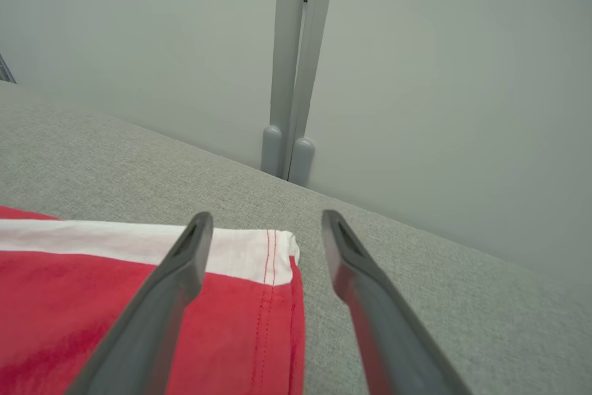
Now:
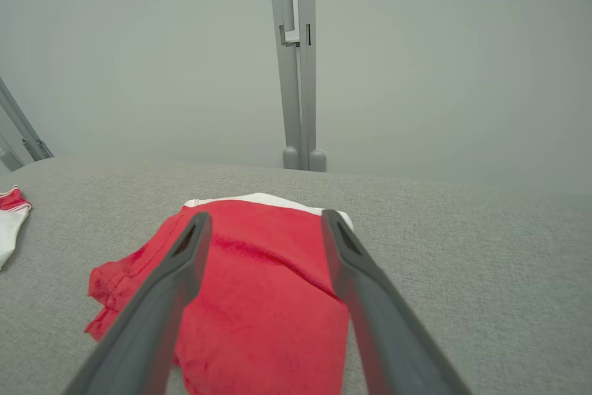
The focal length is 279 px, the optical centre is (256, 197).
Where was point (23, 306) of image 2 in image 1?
out of view
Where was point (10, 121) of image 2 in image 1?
out of view
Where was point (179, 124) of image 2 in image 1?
[146, 65]
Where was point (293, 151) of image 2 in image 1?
[277, 132]
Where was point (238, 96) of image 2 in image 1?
[220, 45]
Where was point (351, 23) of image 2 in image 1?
out of view
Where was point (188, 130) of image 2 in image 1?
[156, 76]
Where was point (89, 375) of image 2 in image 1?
on the gripper
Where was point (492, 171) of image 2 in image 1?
[507, 221]
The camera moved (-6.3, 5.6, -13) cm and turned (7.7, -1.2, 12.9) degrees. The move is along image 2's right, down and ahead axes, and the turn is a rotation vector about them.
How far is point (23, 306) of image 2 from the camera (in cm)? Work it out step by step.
Same point in image 1: out of view, so can't triangulate
Estimated depth ≈ 26.2 cm
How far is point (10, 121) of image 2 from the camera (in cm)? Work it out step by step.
Same point in image 1: out of view, so can't triangulate
Estimated depth ≈ 98.1 cm
